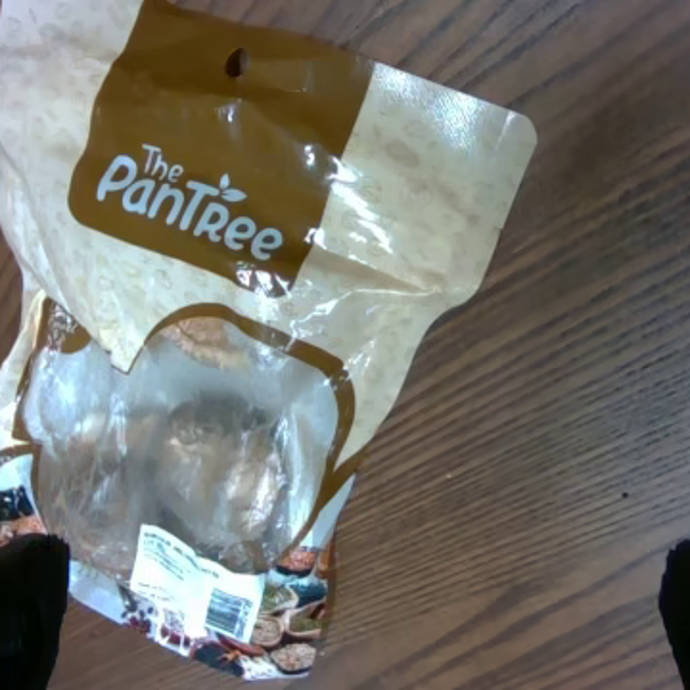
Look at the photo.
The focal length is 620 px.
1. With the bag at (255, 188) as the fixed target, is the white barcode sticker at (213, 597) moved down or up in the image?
Up.
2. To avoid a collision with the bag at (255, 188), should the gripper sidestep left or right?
Right.
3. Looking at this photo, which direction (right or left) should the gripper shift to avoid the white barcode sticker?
Right.
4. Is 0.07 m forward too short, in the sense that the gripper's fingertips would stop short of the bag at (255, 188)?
Yes.
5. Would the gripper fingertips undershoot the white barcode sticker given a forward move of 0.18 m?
No.
